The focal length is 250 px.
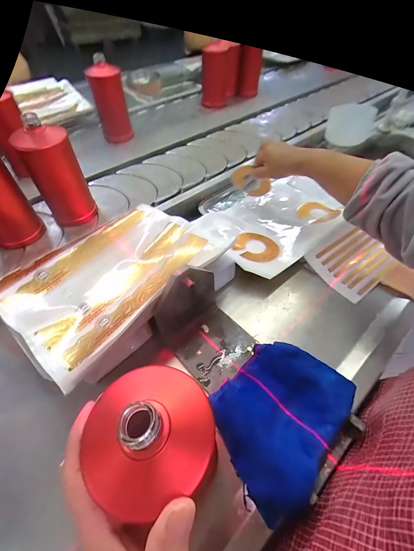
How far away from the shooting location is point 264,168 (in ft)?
1.627

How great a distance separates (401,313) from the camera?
404mm

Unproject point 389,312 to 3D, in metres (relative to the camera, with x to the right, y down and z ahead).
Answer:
(0.291, 0.060, 0.407)

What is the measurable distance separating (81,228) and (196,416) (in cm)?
48.0

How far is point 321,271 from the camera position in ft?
1.513

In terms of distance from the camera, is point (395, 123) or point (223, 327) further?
point (395, 123)

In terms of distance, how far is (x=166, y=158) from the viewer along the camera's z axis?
27.56 inches

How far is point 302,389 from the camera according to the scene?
29.7cm

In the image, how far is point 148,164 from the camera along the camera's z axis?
661 mm

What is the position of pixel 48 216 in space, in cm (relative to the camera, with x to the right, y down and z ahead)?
(-33.7, -12.5, 54.2)

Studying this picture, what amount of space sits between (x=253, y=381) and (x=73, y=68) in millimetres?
1102

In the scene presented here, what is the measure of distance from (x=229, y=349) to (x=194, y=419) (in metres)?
0.186

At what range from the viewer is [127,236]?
0.461 meters

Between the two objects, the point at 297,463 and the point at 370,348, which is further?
the point at 370,348

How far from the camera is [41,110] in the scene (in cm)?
81.3

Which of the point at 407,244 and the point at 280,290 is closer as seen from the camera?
the point at 407,244

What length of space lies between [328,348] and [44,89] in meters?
1.193

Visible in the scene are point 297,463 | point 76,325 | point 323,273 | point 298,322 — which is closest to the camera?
point 297,463

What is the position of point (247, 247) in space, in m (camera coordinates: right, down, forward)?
(0.074, -0.052, 0.472)

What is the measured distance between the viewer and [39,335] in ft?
1.079

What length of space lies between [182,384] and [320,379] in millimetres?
188

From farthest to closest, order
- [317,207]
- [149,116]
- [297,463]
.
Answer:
[149,116] → [317,207] → [297,463]

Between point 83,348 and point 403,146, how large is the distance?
113.8 centimetres
